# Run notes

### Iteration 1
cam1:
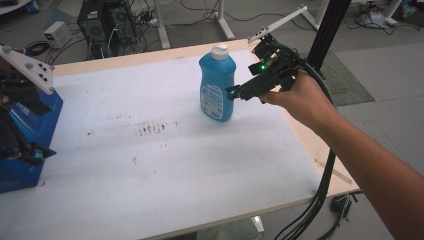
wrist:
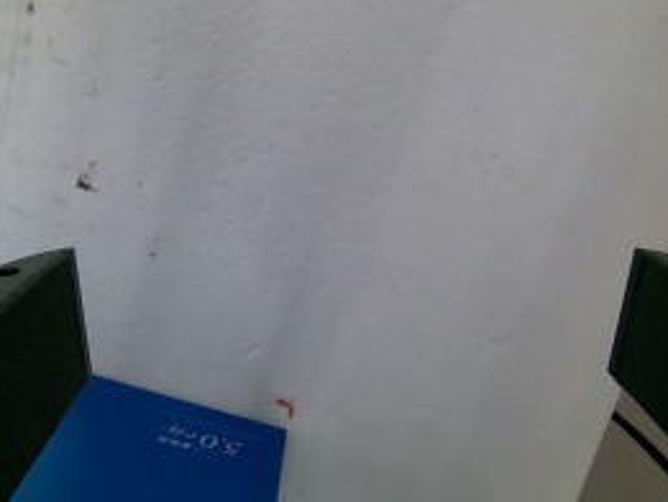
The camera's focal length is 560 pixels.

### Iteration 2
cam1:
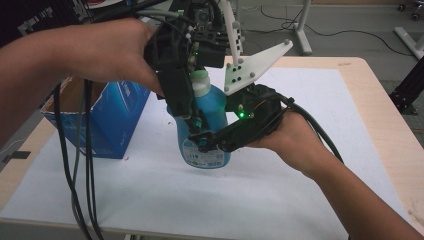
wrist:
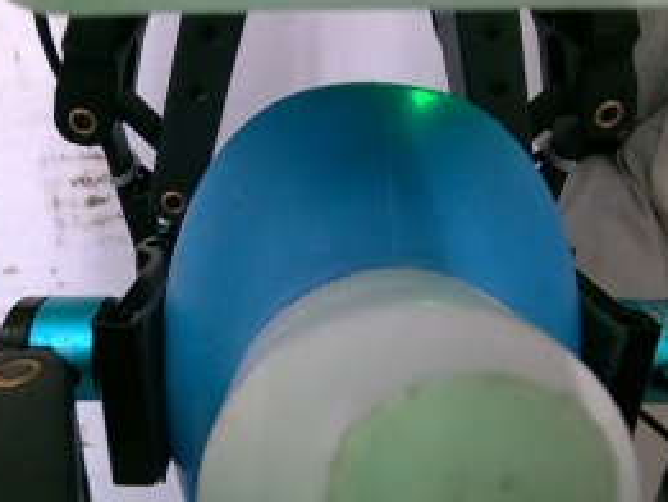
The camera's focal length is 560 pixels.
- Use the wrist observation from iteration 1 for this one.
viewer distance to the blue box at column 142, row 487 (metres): 0.192
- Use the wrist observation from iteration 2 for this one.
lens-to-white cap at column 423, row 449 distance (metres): 0.053
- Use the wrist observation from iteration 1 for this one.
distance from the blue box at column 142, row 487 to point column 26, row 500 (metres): 0.037
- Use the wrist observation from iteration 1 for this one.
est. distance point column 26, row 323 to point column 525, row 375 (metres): 0.226
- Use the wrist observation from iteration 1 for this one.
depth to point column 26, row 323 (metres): 0.078
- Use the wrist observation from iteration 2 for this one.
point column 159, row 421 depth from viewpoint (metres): 0.084
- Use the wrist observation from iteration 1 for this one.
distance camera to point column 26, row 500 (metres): 0.172
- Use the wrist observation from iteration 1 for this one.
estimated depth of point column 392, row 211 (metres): 0.243
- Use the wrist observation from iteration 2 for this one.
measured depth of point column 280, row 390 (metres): 0.055
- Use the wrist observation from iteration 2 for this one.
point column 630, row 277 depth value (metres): 0.430
